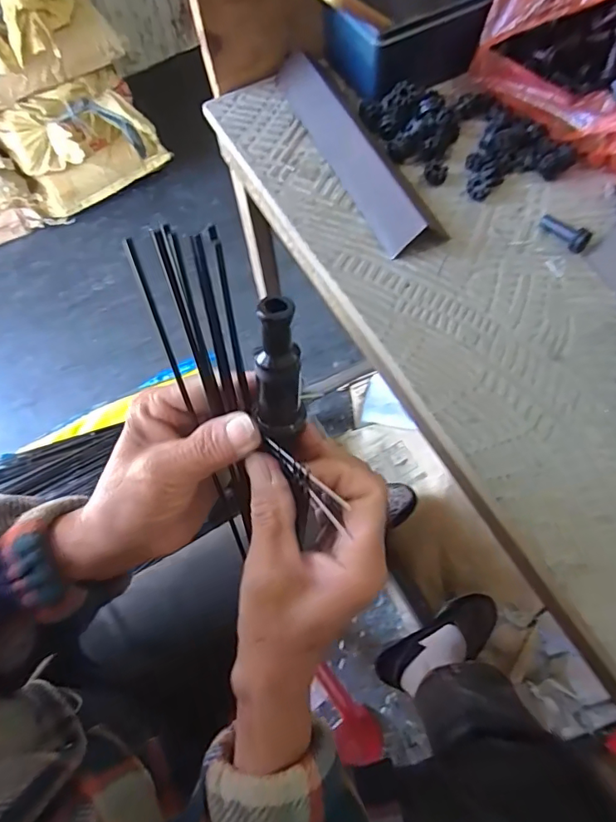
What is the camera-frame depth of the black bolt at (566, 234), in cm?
37.0
